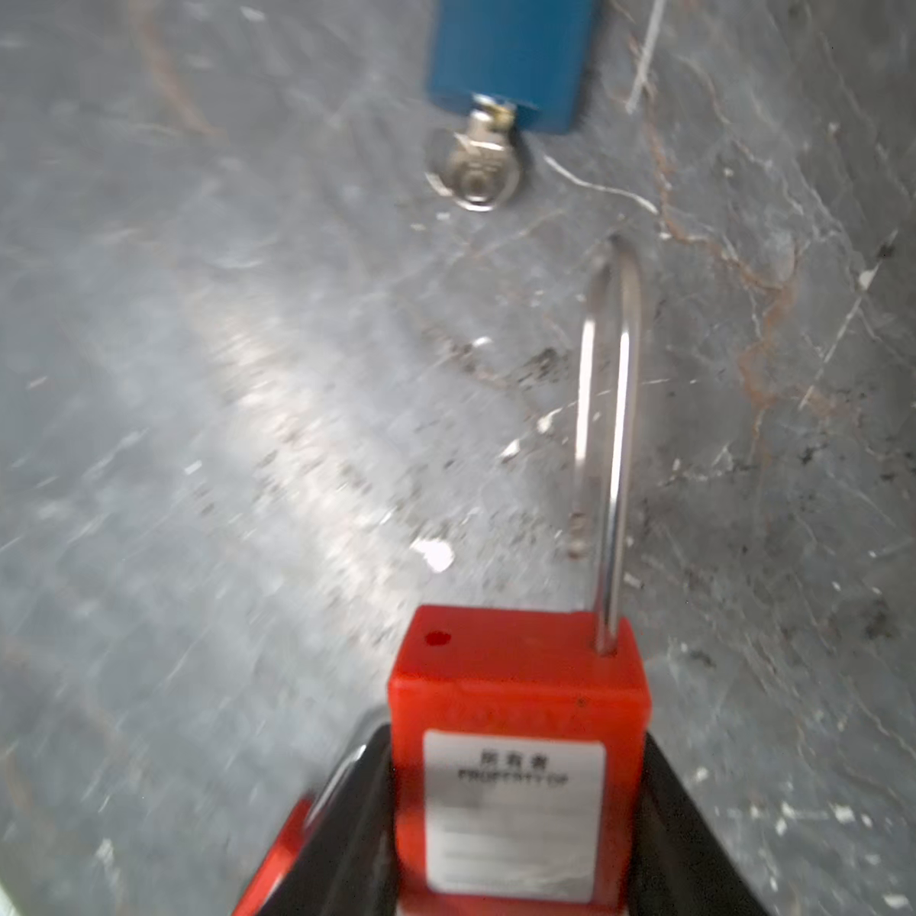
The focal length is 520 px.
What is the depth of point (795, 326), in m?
0.143
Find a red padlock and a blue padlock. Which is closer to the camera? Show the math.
Red padlock: at (520, 695), depth ≈ 7.7 cm
Blue padlock: at (510, 49), depth ≈ 12.2 cm
Comparison: 7.7 < 12.2
Answer: red padlock
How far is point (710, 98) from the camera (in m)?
0.134
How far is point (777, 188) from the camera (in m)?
0.137
